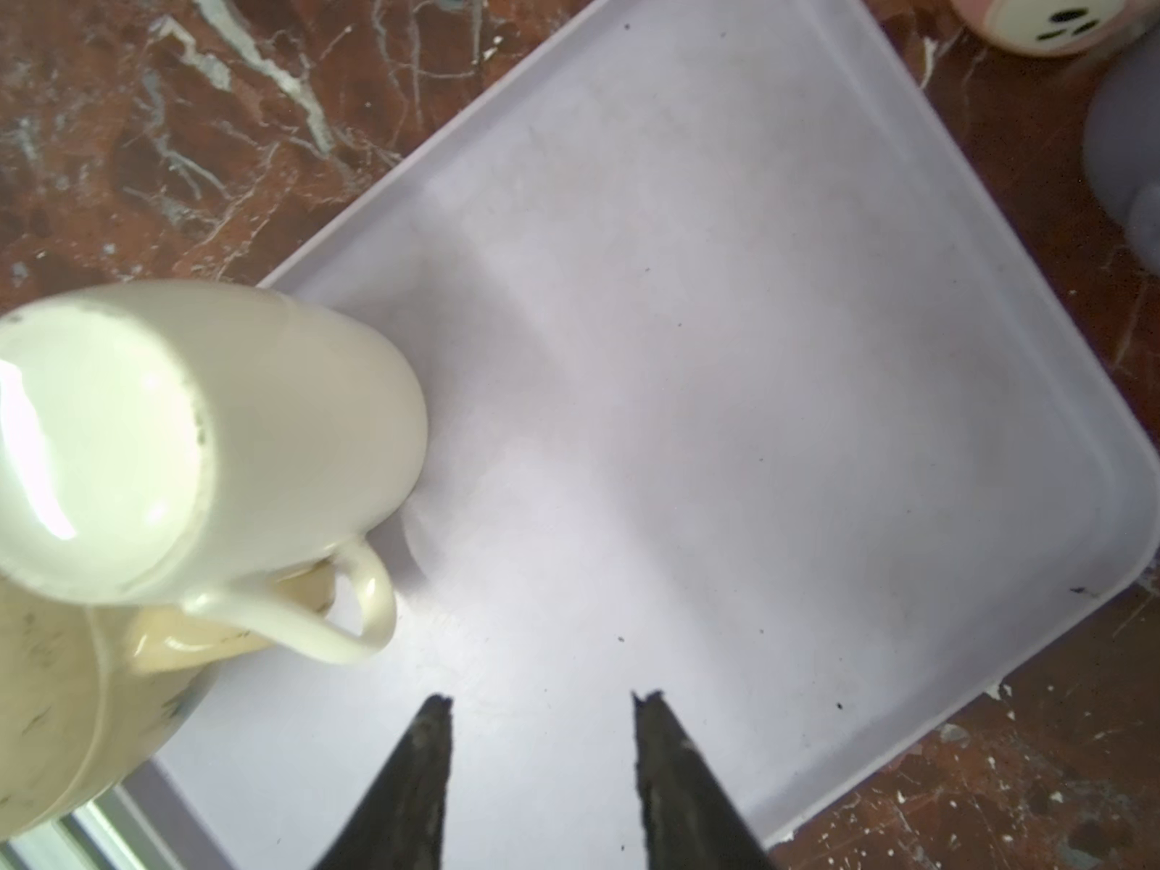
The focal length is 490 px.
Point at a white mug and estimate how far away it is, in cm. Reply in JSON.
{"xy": [180, 433], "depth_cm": 8.9}
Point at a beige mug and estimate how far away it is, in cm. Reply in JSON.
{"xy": [21, 696], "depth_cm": 11.5}
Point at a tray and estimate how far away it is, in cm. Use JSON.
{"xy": [789, 473], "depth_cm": 18.9}
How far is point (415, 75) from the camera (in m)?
0.187
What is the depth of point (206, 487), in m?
0.090
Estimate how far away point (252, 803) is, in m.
0.202
